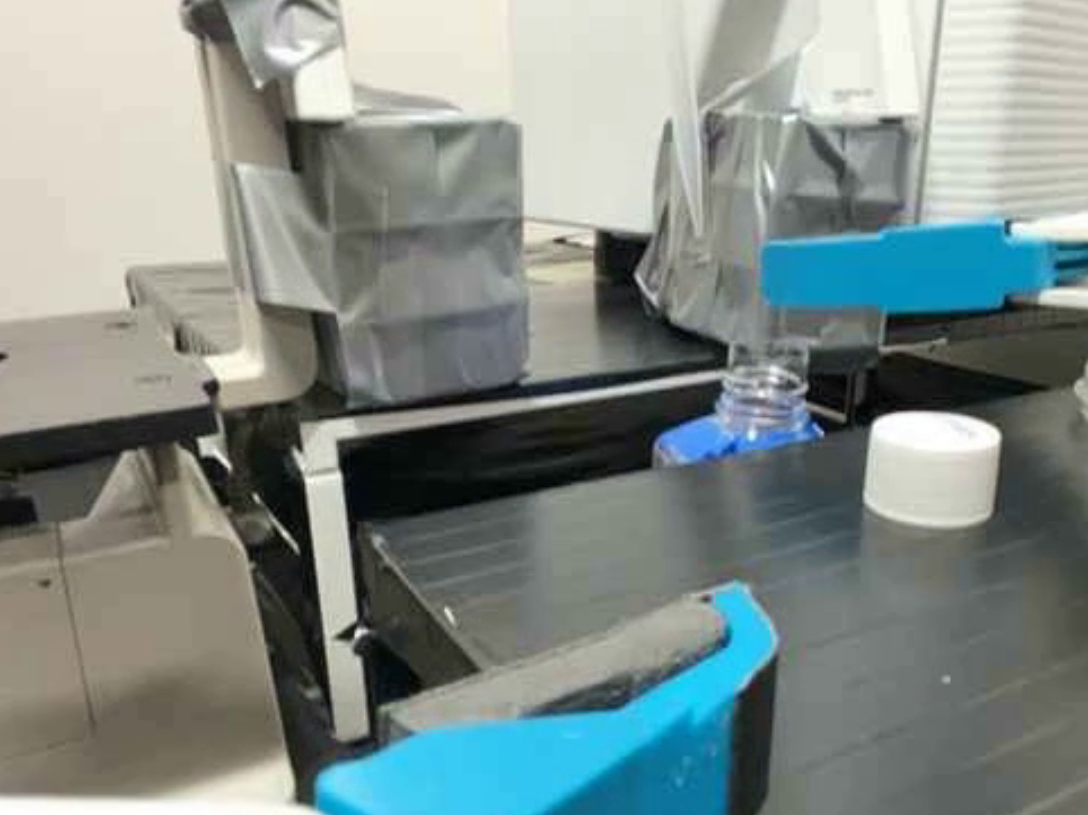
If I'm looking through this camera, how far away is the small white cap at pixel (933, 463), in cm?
28.7
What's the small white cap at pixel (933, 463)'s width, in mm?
37
